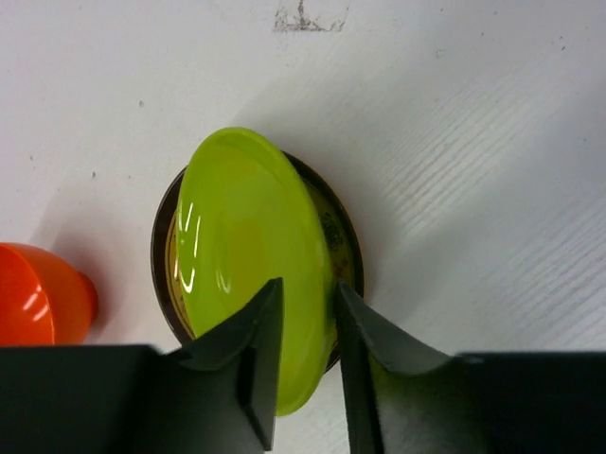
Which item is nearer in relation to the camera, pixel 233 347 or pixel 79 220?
pixel 233 347

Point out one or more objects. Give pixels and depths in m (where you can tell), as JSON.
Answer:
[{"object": "green plate", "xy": [245, 255], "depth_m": 0.207}, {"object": "dark-rimmed yellow patterned plate", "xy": [343, 236], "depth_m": 0.198}, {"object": "bowl", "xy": [38, 293]}]

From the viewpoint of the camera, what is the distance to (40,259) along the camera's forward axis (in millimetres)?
260

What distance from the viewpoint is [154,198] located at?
0.879 ft

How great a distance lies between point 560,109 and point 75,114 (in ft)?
1.081

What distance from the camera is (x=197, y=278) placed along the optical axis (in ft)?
0.720

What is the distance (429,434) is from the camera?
43 mm

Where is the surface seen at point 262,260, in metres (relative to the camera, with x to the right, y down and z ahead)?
(-0.026, 0.015, 0.202)

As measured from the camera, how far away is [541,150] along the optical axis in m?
0.166

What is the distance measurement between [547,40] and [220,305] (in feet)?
0.683

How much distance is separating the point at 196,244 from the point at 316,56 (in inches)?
4.98

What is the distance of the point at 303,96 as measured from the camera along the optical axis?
212 millimetres

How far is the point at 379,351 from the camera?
0.080 m

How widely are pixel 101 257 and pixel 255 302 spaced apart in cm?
23.6

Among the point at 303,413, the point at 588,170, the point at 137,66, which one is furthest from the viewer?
the point at 137,66

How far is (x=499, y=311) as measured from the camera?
18.0 cm

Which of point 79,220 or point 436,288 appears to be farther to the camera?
point 79,220

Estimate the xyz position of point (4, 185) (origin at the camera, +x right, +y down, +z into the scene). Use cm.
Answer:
(-28.9, -4.5, 34.7)
